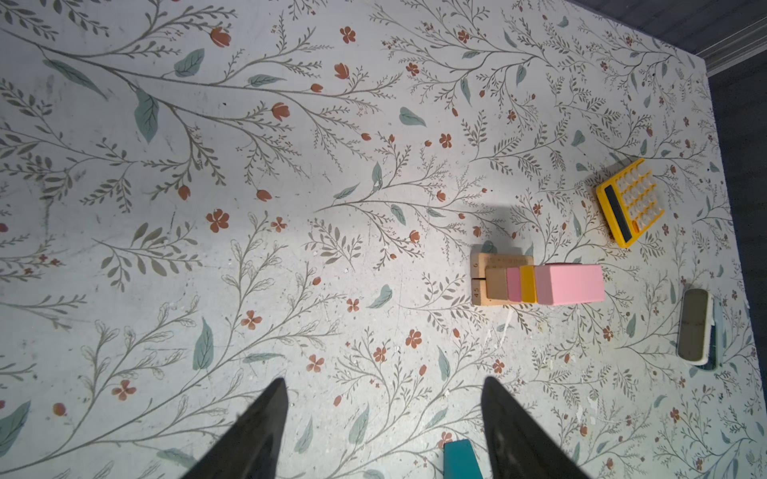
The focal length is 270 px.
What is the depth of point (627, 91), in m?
0.43
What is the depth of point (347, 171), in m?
0.26
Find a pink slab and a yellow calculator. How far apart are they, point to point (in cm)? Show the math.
Pink slab: pixel (565, 283), depth ≈ 21.3 cm
Yellow calculator: pixel (629, 198), depth ≈ 37.1 cm
Offset in the image plane ≈ 21.4 cm
Depth offset = 37.1 − 21.3 = 15.8 cm
Straight-line distance = √(offset in the image plane² + depth offset²) = √(21.4² + 15.8²) = 26.6 cm
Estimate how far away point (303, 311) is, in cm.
23.1
